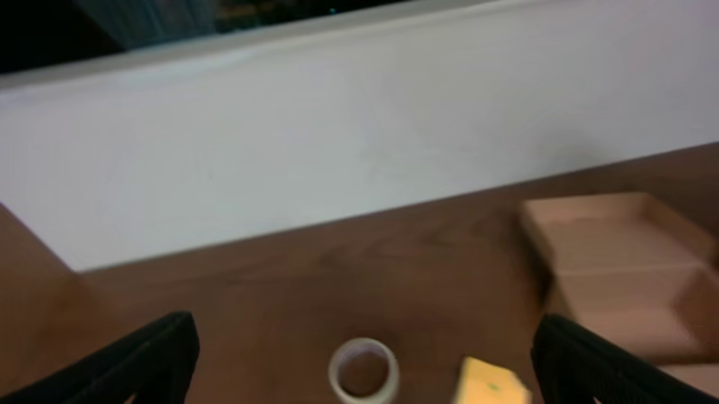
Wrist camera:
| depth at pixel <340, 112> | 0.62 meters. |
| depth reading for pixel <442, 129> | 0.67 meters. |
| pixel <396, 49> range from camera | 0.56 meters. |
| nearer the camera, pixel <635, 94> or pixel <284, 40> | Pixel <284, 40>. |
